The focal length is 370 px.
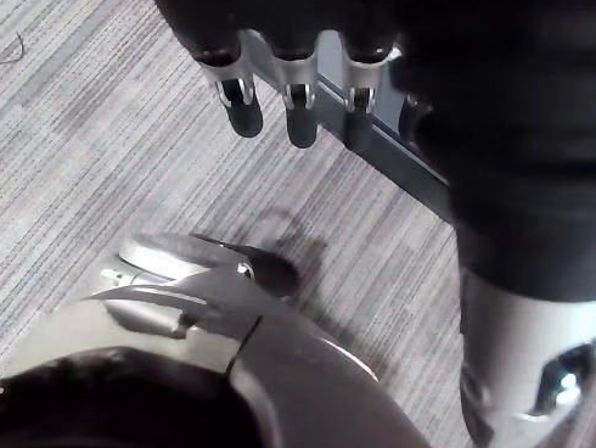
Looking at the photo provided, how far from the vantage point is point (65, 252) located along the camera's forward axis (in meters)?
0.571

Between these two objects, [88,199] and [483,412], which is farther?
[88,199]

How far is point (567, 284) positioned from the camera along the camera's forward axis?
2.86 inches

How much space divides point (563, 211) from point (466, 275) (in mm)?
32

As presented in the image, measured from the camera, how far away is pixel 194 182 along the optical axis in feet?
1.929

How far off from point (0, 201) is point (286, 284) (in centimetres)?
41.3

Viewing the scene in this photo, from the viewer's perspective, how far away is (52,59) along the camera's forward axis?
0.589m

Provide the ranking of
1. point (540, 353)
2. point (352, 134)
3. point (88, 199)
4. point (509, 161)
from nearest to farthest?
point (509, 161) < point (540, 353) < point (352, 134) < point (88, 199)

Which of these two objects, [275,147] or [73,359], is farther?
[275,147]

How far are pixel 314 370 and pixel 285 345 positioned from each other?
2.3 centimetres

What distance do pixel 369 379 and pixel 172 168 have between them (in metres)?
0.488

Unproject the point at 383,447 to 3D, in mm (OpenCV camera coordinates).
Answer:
(35, 91, 146)

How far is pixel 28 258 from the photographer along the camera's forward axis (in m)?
0.565

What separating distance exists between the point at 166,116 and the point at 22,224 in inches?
9.79

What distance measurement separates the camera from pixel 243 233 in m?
0.586

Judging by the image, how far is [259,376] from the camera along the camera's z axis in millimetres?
165

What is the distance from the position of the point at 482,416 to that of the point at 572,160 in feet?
0.266

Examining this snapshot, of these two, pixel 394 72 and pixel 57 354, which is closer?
pixel 394 72

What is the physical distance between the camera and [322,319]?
579 millimetres

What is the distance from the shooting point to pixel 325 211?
597 millimetres

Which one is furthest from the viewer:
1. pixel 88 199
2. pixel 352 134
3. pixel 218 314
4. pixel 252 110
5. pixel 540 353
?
pixel 88 199

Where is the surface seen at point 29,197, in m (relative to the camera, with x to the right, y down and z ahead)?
(-0.375, -0.036, 0.573)

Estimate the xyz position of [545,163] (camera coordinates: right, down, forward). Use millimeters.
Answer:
(43, -11, 60)
